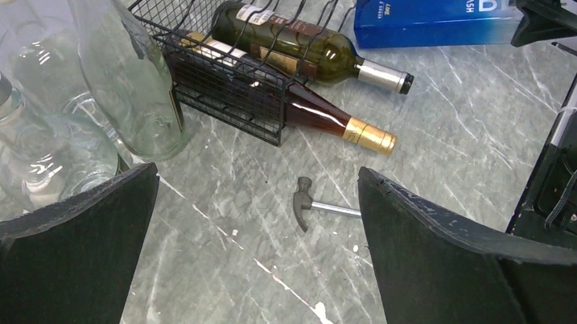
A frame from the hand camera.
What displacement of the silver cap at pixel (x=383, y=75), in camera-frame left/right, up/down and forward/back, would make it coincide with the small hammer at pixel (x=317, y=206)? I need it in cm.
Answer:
left: 9.2, then down: 16.4, then back: 3.6
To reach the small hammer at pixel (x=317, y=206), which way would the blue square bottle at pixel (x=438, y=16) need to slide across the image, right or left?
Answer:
left
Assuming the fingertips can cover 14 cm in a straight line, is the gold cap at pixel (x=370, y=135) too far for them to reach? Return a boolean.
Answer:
True
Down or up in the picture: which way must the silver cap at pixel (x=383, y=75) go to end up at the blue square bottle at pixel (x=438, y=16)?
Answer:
up
